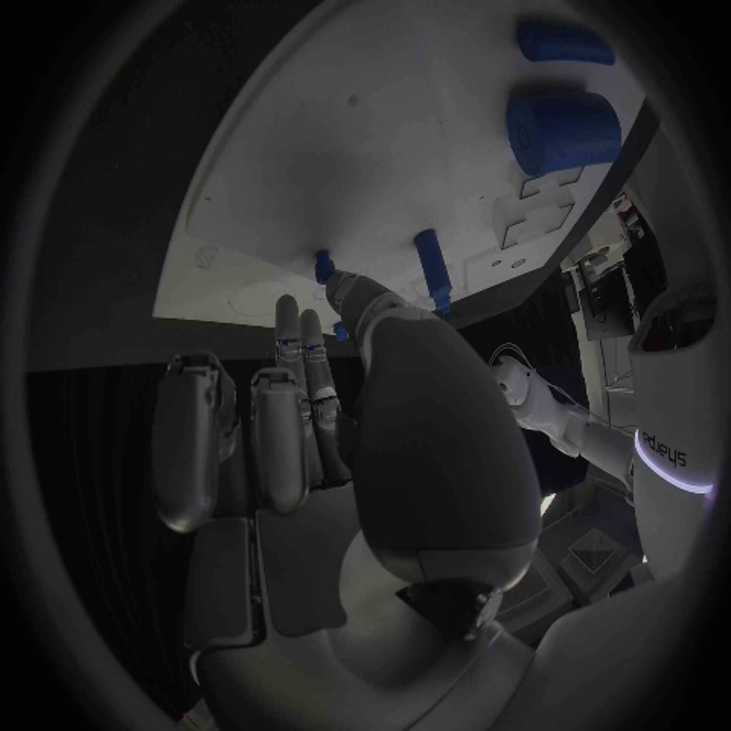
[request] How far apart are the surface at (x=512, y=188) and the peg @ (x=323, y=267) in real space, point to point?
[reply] 0.144 meters
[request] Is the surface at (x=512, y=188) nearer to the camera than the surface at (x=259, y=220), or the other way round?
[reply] The surface at (x=259, y=220)
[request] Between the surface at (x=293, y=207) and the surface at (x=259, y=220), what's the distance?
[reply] 0.017 meters
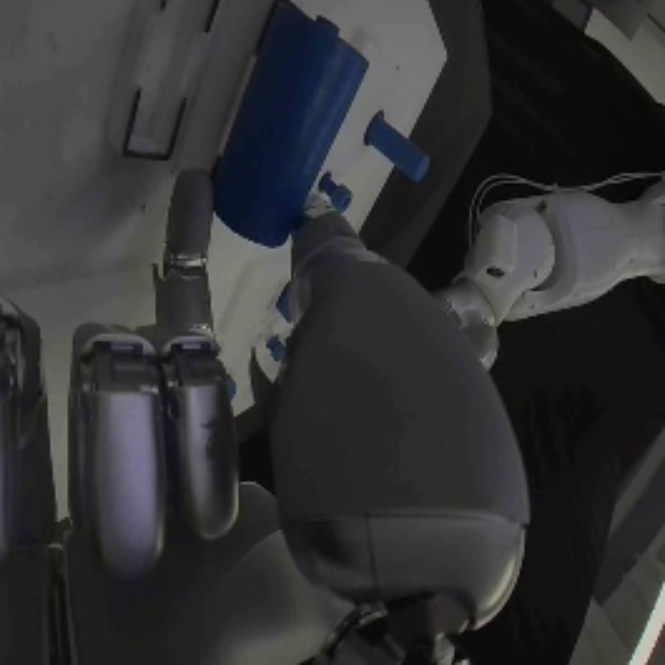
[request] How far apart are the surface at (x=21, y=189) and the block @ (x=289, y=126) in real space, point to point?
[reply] 0.087 meters
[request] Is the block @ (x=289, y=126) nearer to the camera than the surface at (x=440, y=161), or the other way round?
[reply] The block @ (x=289, y=126)
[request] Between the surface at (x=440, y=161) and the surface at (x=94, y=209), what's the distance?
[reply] 0.459 meters
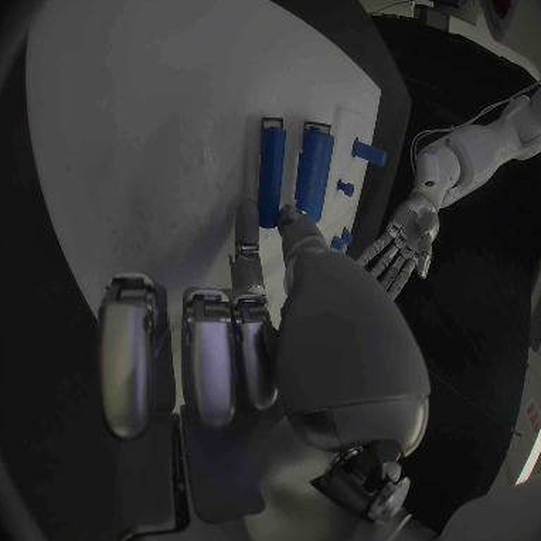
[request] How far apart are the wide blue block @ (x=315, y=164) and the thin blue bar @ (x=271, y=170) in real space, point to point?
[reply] 0.040 meters
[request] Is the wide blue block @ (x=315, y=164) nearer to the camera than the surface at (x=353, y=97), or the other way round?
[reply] The wide blue block @ (x=315, y=164)
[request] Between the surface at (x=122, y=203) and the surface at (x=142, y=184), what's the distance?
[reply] 0.013 meters
